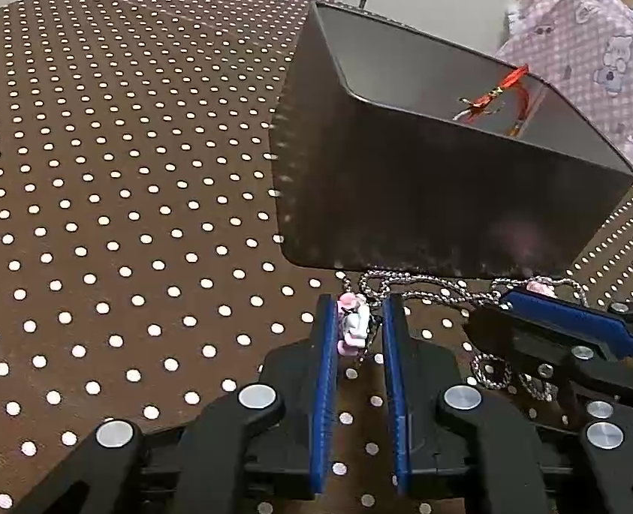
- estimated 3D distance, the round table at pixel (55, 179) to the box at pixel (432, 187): 0.136 meters
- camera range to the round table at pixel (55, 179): 0.153 meters
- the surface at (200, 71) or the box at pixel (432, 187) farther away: the surface at (200, 71)
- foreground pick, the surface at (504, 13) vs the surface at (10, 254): the surface at (10, 254)
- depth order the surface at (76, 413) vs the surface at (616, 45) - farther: the surface at (616, 45)
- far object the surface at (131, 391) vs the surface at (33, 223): the surface at (33, 223)
